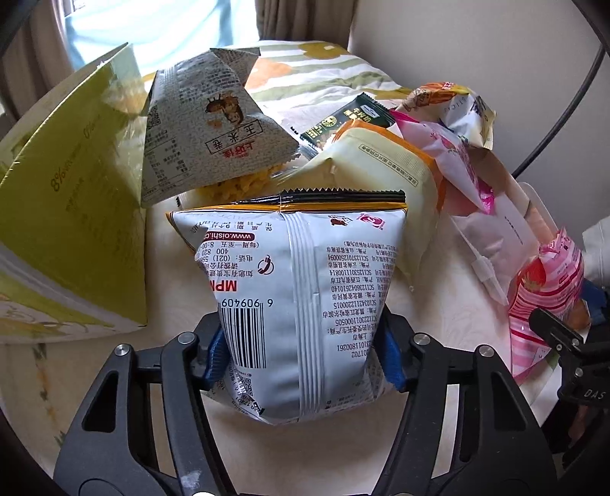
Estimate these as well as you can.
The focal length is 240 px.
The range from the camera to the surface at column 351, row 36 is 36.0 inches.
Ranking the surface at column 226, row 190 and the surface at column 307, row 143 by depth, the farther comes out as the surface at column 307, row 143.
The Euclidean distance from the surface at column 226, row 190 to the surface at column 351, row 36 measures 51.8 inches.
Looking through the camera, the surface at column 502, row 174 is about 7.8 inches away.
Along the camera's viewing axis, the surface at column 431, row 79 is 25.9 inches out.
